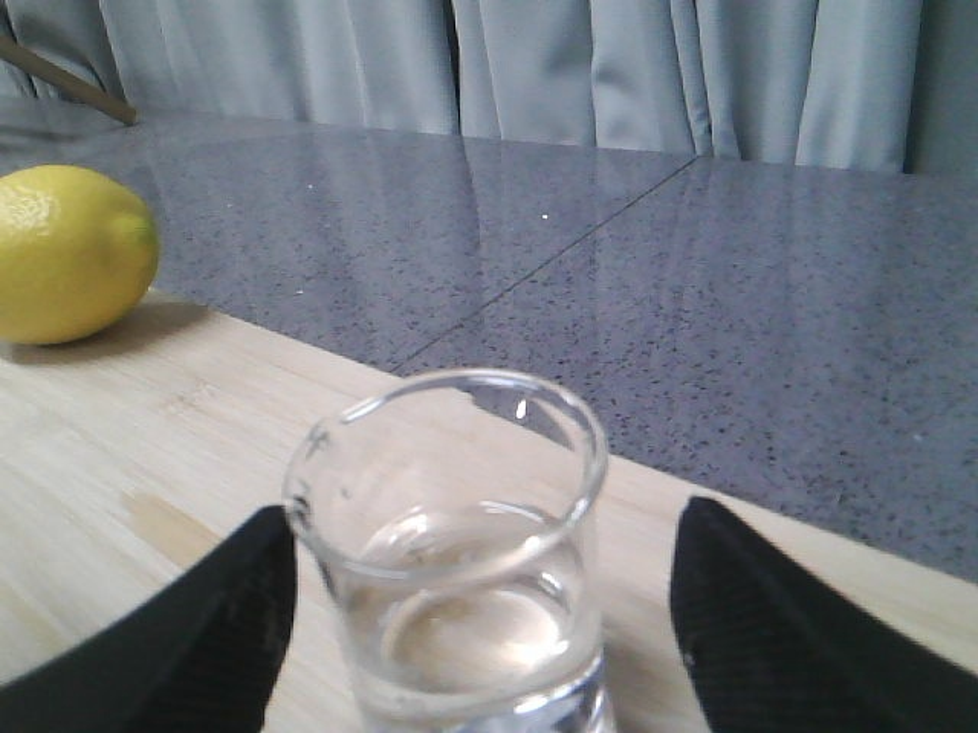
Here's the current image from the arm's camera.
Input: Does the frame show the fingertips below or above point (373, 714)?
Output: The fingertips appear above point (373, 714) in the frame.
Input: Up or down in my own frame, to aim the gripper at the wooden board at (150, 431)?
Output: Shift down.
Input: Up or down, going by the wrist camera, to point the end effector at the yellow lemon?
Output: Nudge it up.
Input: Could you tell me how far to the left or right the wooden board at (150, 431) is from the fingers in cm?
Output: It's 10.7 cm left.
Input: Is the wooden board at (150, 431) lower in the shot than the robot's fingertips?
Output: No.
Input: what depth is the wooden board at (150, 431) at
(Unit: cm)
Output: Approximately 23.6 cm.
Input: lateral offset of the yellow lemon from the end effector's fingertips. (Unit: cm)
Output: Looks like 14.2 cm left.
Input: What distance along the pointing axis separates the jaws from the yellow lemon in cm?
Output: 16.2 cm from the fingertips.
